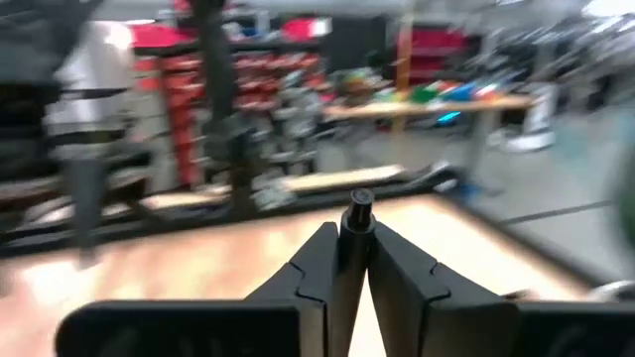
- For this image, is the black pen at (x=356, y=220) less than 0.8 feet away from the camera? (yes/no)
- Yes
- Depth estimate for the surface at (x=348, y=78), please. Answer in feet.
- 8.4 feet
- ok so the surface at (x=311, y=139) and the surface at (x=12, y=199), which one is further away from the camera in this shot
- The surface at (x=311, y=139)
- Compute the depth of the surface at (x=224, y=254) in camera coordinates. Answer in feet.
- 1.5 feet
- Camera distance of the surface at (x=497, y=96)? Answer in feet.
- 8.1 feet
